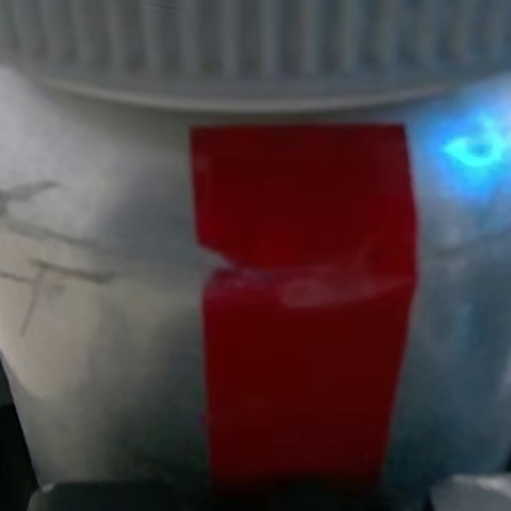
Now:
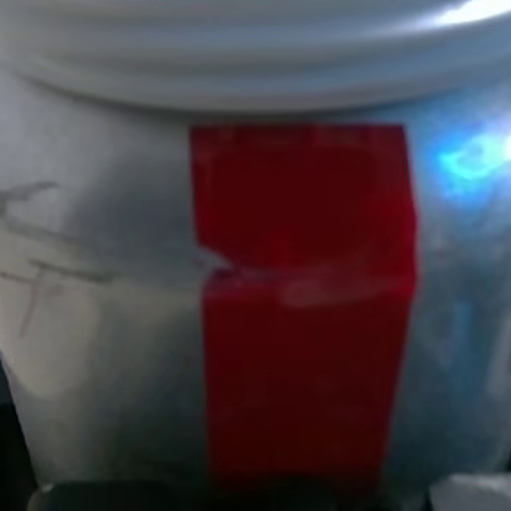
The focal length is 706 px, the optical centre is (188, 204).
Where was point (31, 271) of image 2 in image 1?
on the gripper
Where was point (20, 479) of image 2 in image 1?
on the gripper
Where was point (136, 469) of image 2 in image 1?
on the gripper
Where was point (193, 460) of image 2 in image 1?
on the gripper
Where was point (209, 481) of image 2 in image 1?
on the gripper
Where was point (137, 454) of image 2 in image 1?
on the gripper
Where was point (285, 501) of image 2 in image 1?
on the gripper
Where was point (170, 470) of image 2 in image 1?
on the gripper
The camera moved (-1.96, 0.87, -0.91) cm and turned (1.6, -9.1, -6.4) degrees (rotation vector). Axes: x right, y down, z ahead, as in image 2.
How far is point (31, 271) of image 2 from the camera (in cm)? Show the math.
Same point in image 1: it moves with the camera, so can't triangulate
Depth by eye ≈ 6.0 cm
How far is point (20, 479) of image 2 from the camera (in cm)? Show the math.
Same point in image 1: it moves with the camera, so can't triangulate
Depth by eye ≈ 8.2 cm
